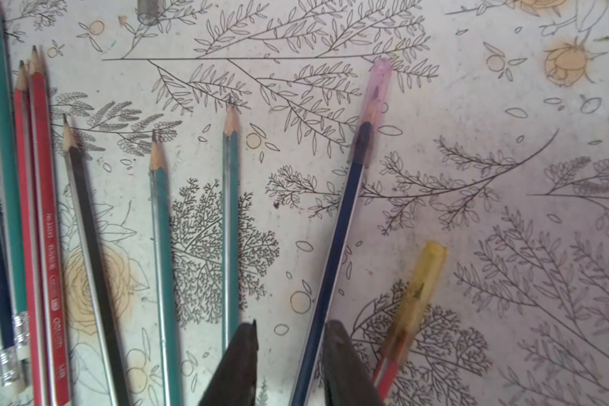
On the wrist camera, does the arm need to shift up or down to be pointed dead at the green pencil @ (7, 163)? Answer: up
Looking at the image, is the green pencil @ (7, 163) situated on the gripper's left or right? Answer: left
what's the forward distance to the green pencil @ (7, 163) from the fingertips along the approach axis Answer: 7.5 centimeters
